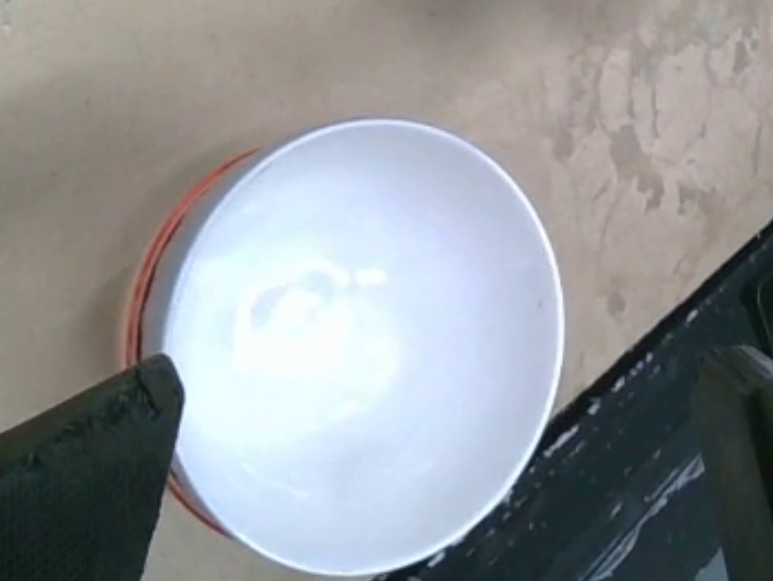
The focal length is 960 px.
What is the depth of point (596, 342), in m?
0.444
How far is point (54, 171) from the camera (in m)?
0.278
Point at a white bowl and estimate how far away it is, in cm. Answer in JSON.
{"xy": [355, 320], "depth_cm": 31.0}
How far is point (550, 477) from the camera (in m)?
0.410
